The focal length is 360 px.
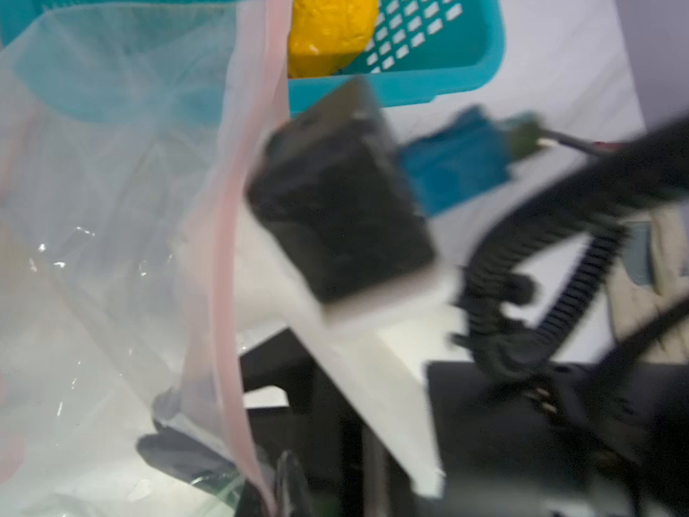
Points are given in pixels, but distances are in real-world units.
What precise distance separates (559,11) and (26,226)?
56.0cm

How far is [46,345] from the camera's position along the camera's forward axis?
0.192 meters

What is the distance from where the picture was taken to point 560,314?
0.116m

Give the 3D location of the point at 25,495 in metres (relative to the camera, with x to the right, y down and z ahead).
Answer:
(-0.187, 0.131, 0.180)

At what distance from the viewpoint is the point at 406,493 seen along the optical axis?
0.095 metres

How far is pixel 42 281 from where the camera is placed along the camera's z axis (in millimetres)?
194

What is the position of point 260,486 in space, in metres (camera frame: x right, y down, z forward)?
(-0.019, 0.047, 0.077)

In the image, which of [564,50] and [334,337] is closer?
[334,337]

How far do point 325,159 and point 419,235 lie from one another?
21mm

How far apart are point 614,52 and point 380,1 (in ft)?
1.206

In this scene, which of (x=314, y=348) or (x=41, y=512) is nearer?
(x=314, y=348)

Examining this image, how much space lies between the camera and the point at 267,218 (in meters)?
0.063

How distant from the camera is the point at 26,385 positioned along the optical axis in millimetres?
186

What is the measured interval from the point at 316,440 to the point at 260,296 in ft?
0.178

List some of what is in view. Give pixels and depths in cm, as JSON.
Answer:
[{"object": "bag", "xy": [21, 285], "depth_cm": 18.9}]

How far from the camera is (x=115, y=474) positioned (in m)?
0.205

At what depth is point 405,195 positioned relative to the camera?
6.3cm

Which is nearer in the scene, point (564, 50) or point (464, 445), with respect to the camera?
point (464, 445)
